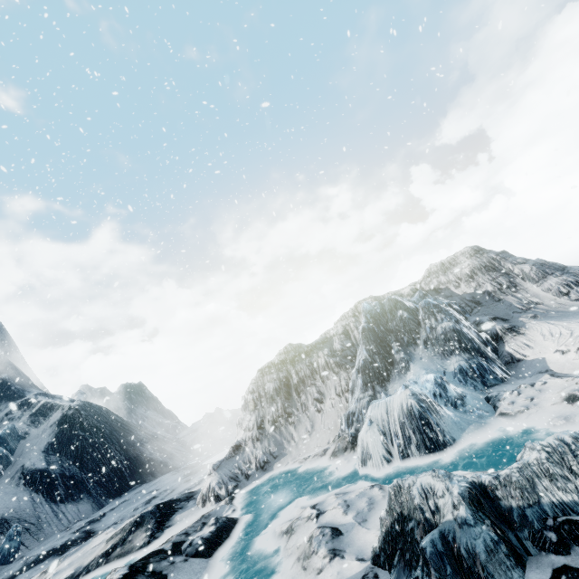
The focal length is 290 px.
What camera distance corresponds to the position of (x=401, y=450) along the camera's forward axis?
26.4 ft

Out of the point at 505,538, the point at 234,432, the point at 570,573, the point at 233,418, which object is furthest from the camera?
the point at 233,418

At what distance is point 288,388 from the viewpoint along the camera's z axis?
55.2 ft

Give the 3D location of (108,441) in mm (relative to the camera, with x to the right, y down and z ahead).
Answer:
(-18298, 15286, 29203)

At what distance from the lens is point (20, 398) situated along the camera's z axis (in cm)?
3647

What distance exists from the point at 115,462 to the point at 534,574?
34145 mm

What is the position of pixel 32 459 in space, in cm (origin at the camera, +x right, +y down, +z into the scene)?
(-2314, 1525, 2603)

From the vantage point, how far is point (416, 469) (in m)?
7.52

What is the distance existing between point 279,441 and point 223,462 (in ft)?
9.31

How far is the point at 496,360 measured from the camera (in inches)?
421

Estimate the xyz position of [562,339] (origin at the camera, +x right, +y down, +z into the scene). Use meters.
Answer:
(9.14, 1.68, 9.70)

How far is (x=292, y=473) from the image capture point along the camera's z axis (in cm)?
1172

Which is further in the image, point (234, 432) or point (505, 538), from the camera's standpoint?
point (234, 432)

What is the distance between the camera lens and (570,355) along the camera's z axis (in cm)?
893

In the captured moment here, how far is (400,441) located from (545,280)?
439 inches

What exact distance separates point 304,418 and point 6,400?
138ft

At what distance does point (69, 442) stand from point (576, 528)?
3672 cm

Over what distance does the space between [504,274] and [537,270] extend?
51.6 inches

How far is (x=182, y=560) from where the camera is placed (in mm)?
7469

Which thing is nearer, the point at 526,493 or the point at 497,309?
the point at 526,493

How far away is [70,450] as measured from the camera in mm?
27234

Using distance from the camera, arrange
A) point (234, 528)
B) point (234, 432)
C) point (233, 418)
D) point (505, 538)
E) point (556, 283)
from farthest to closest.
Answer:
1. point (233, 418)
2. point (234, 432)
3. point (556, 283)
4. point (234, 528)
5. point (505, 538)

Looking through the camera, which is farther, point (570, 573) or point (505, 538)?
point (505, 538)
